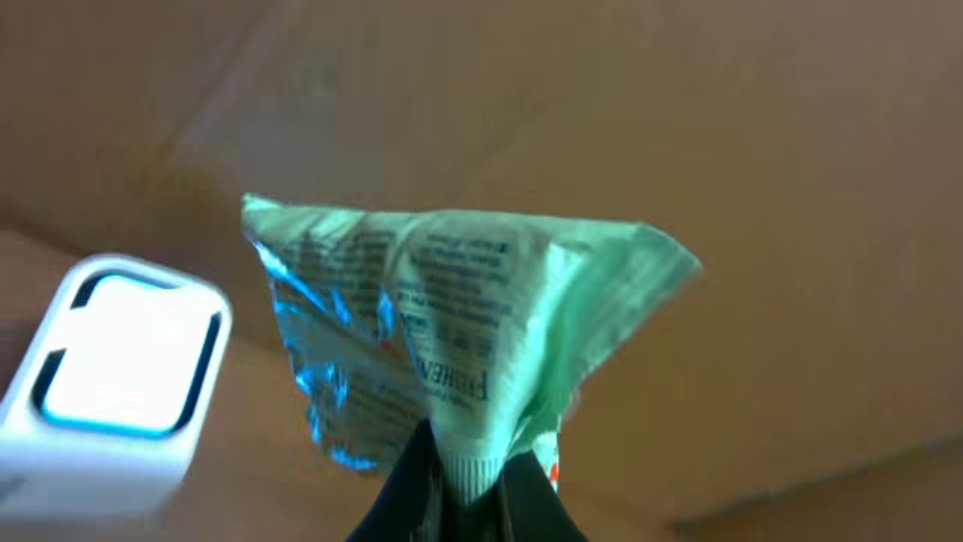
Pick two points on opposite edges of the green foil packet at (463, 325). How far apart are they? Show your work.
True size ≈ 4.5 cm
Opposite edges: (453, 482), (472, 211)
Apparent size = √((472 − 453)² + (482 − 211)²) = 272 px
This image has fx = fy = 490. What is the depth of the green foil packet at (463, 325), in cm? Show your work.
Depth = focal length × true size ÷ apparent size = 490 × 4.5 ÷ 272 = 8.1 cm
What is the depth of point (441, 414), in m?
0.076
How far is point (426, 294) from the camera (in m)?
0.082
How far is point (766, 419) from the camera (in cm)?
54.4
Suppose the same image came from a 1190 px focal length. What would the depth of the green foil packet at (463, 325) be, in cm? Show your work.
Depth = focal length × true size ÷ apparent size = 1190 × 4.5 ÷ 272 = 19.7 cm
